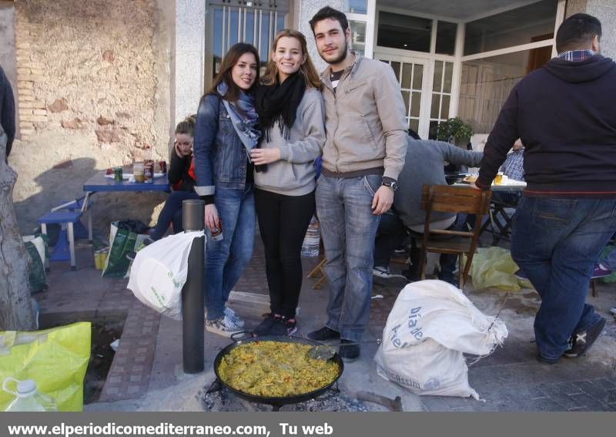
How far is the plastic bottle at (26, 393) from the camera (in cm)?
181.7
